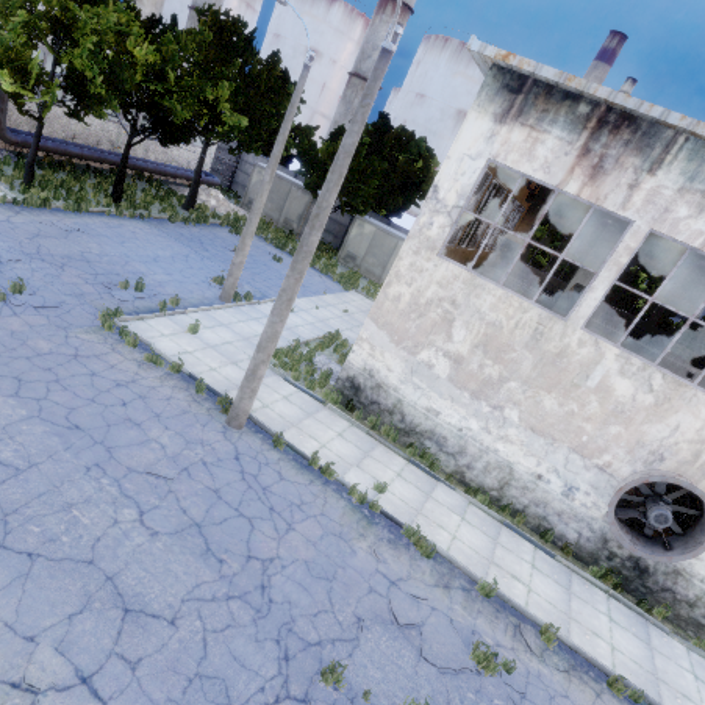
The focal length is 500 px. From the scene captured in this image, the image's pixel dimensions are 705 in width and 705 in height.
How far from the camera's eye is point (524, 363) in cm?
1370

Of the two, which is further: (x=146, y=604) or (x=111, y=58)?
(x=111, y=58)

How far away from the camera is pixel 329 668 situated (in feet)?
23.3

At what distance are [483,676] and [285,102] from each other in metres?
27.6

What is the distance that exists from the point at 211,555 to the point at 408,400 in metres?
8.15

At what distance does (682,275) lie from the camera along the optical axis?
27858 millimetres

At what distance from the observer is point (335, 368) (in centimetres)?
1851

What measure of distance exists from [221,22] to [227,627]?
2864 centimetres

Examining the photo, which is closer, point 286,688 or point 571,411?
point 286,688

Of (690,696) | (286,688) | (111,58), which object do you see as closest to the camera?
(286,688)

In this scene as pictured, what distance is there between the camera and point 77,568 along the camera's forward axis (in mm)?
7036

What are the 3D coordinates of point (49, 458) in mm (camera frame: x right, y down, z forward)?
(-5603, 1970, 8650)

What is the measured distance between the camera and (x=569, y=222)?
29.5 metres

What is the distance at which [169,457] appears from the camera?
1016 cm

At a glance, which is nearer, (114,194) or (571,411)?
(571,411)

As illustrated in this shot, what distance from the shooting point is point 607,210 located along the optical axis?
41.5 ft

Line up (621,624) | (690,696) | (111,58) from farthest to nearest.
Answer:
(111,58)
(621,624)
(690,696)

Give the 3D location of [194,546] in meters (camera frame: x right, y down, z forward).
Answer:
(-2.81, 3.44, 8.40)

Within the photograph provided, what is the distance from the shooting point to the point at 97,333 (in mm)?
13269

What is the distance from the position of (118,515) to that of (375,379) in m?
8.83

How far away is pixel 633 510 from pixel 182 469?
37.1 ft

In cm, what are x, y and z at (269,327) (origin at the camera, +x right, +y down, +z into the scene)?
(-191, -53, 1126)

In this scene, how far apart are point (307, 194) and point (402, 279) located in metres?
23.9
